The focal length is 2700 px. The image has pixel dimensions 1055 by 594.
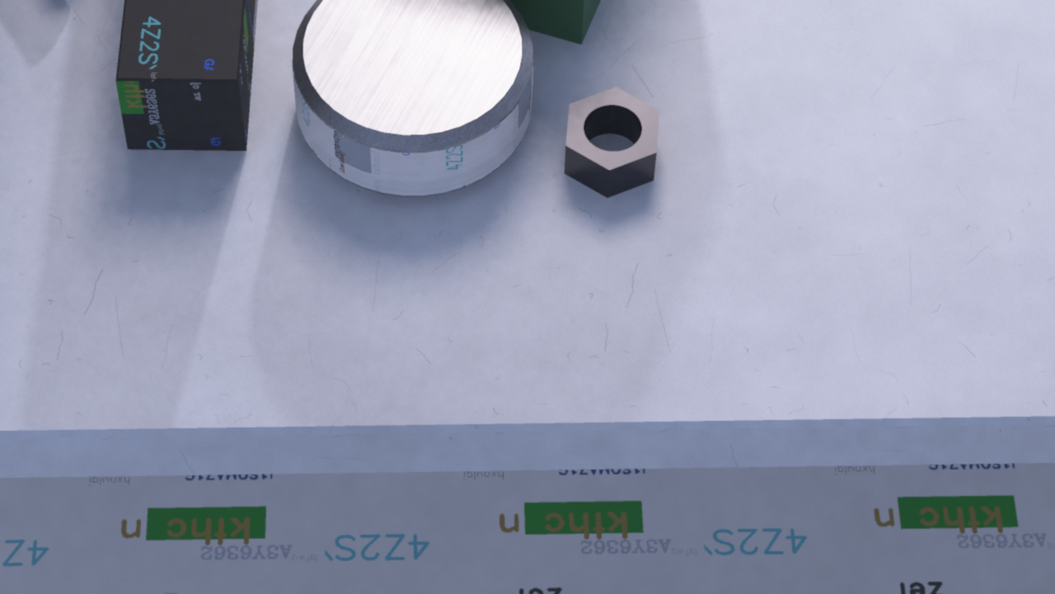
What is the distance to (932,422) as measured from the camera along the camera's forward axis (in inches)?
35.85

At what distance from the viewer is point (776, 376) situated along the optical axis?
3.013ft

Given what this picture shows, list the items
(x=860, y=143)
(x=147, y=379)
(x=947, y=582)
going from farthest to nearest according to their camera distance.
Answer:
(x=947, y=582)
(x=860, y=143)
(x=147, y=379)

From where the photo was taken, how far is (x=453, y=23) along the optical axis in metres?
0.956

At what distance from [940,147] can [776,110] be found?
0.199 feet

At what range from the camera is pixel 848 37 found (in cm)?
100.1

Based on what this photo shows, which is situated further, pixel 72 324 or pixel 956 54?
pixel 956 54

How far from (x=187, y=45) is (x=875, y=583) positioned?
3.343ft

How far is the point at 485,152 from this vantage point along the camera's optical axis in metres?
0.945

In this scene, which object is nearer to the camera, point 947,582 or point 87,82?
point 87,82

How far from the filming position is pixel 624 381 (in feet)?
3.005

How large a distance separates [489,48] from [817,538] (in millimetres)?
979

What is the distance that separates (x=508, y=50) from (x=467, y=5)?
0.99 inches

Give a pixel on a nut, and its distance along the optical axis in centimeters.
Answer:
(616, 120), 96.7 centimeters

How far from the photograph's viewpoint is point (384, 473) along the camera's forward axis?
6.209 ft

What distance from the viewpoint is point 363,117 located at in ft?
3.058

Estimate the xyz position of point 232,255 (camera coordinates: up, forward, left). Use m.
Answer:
(0.014, 0.942, 0.103)

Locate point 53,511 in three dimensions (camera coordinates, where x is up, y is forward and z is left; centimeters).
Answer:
(-14.8, 187.1, 32.8)
